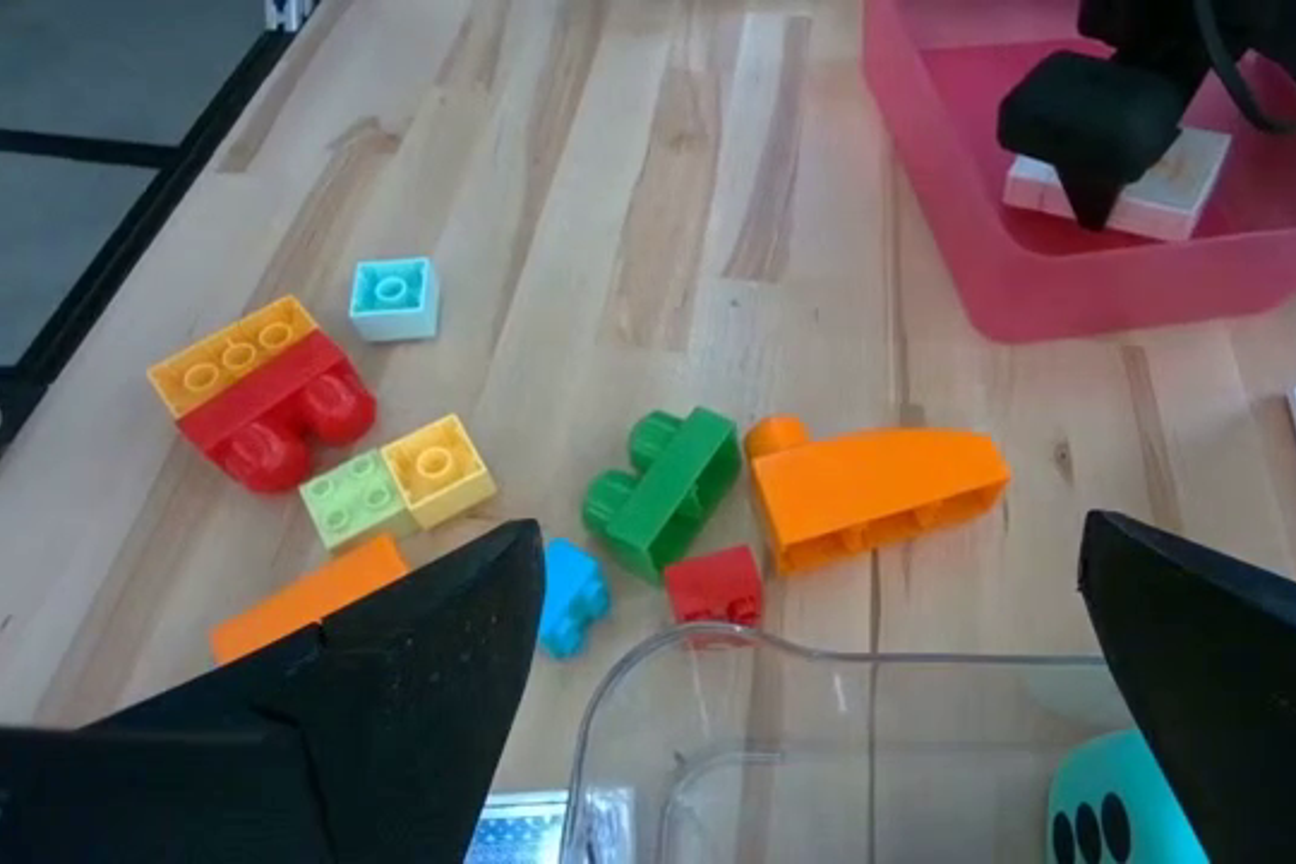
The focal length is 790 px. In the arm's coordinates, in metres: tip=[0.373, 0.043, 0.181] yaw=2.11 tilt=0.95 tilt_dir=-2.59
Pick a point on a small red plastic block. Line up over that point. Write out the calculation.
Small red plastic block: pixel (716, 589)
Spot straight below the gripper: (794, 795)
Gap right in the image: about -0.028 m
Gap up in the image: about 0.061 m
Image right, in the arm's axes = (cos(yaw), sin(yaw)) = (cos(2.11), sin(2.11)) = (-0.513, 0.858)
Image up, in the arm's axes = (-sin(yaw), cos(yaw)) = (-0.858, -0.513)
Move = gap right * image right + gap up * image up = -0.028 * (-0.513, 0.858) + 0.061 * (-0.858, -0.513) = (-0.038, -0.055) m
Goal = tip + move = (0.373, 0.043) + (-0.038, -0.055) = (0.335, -0.012) m
Distance to move = sqrt((-0.038)^2 + (-0.055)^2) = 0.067 m
Lined up before moving (within 0.02 m)? 0.067 >= 0.02, so no
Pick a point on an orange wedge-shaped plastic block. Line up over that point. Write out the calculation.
Orange wedge-shaped plastic block: pixel (879, 490)
Spot straight below the gripper: (794, 795)
Gap right in the image: about 0.032 m
Gap up in the image: about 0.101 m
Image right, in the arm's axes = (cos(yaw), sin(yaw)) = (cos(2.11), sin(2.11)) = (-0.513, 0.858)
Image up, in the arm's axes = (-sin(yaw), cos(yaw)) = (-0.858, -0.513)
Move = gap right * image right + gap up * image up = 0.032 * (-0.513, 0.858) + 0.101 * (-0.858, -0.513) = (-0.103, -0.024) m
Goal = tip + move = (0.373, 0.043) + (-0.103, -0.024) = (0.270, 0.019) m
Distance to move = sqrt((-0.103)^2 + (-0.024)^2) = 0.106 m
Lined up before moving (within 0.02 m)? 0.106 >= 0.02, so no
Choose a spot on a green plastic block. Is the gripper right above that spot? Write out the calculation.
Green plastic block: pixel (661, 476)
Spot straight below the gripper: (794, 795)
Gap right in the image: about -0.050 m
Gap up in the image: about 0.104 m
Image right, in the arm's axes = (cos(yaw), sin(yaw)) = (cos(2.11), sin(2.11)) = (-0.513, 0.858)
Image up, in the arm's axes = (-sin(yaw), cos(yaw)) = (-0.858, -0.513)
Move = gap right * image right + gap up * image up = -0.050 * (-0.513, 0.858) + 0.104 * (-0.858, -0.513) = (-0.064, -0.096) m
Goal = tip + move = (0.373, 0.043) + (-0.064, -0.096) = (0.309, -0.053) m
Distance to move = sqrt((-0.064)^2 + (-0.096)^2) = 0.115 m
Lined up (within 0.02 m)? 0.115 >= 0.02, so no
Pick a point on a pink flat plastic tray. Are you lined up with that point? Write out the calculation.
Pink flat plastic tray: pixel (1146, 277)
Spot straight below the gripper: (794, 795)
Gap right in the image: about 0.155 m
Gap up in the image: about 0.199 m
Image right, in the arm's axes = (cos(yaw), sin(yaw)) = (cos(2.11), sin(2.11)) = (-0.513, 0.858)
Image up, in the arm's axes = (-sin(yaw), cos(yaw)) = (-0.858, -0.513)
Move = gap right * image right + gap up * image up = 0.155 * (-0.513, 0.858) + 0.199 * (-0.858, -0.513) = (-0.250, 0.031) m
Goal = tip + move = (0.373, 0.043) + (-0.250, 0.031) = (0.123, 0.074) m
Distance to move = sqrt((-0.250)^2 + 0.031^2) = 0.252 m
Lined up (within 0.02 m)? 0.252 >= 0.02, so no
